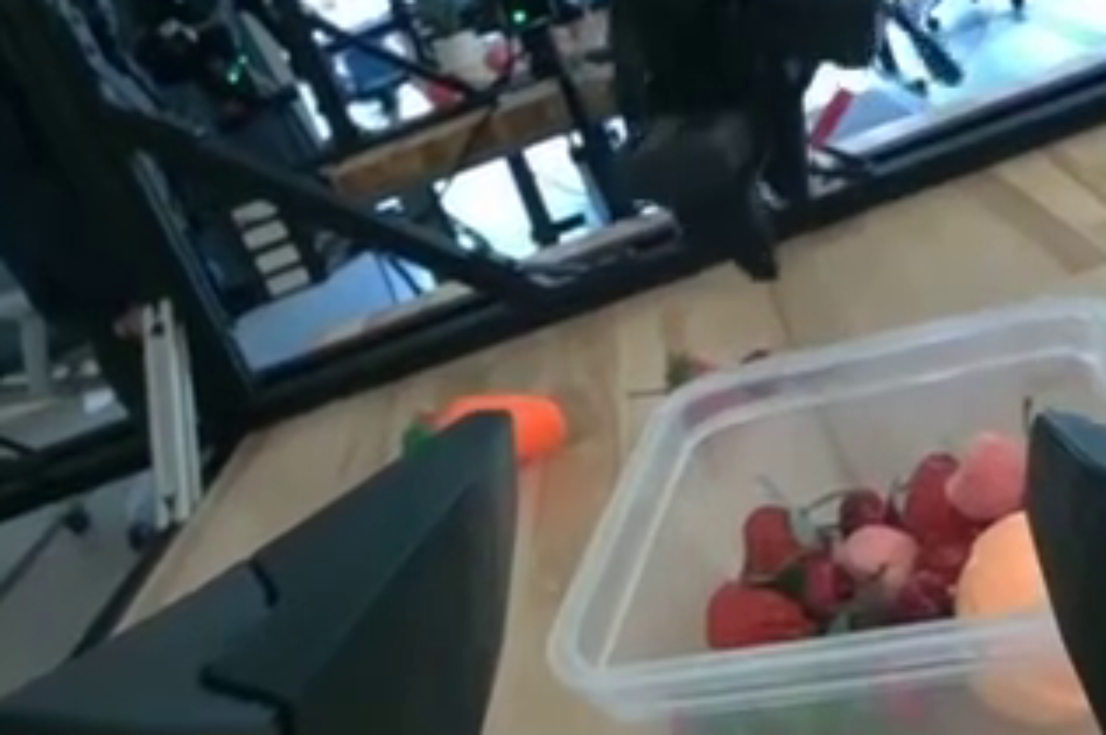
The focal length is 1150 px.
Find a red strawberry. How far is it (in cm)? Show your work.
Location: (757, 617)
Edge pixels: (708, 616), (803, 616)
Span in pixels = 803 - 708 = 95 px
Physical span ≈ 3.0 cm
Depth = focal length * physical span / span in pixels = 1150 * 3.0 / 95 = 36.3 cm
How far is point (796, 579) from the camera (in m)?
0.359
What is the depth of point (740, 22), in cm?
47.1
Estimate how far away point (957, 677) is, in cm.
28.3
